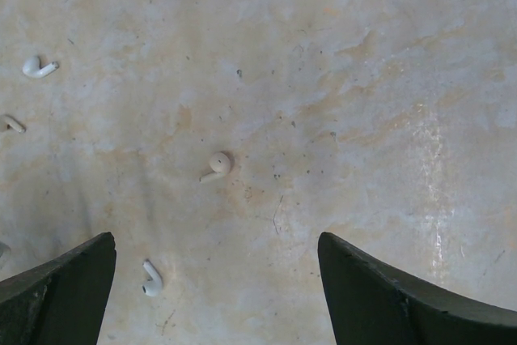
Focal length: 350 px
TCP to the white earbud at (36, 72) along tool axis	8 inches
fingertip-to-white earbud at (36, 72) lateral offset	Left: 7 inches
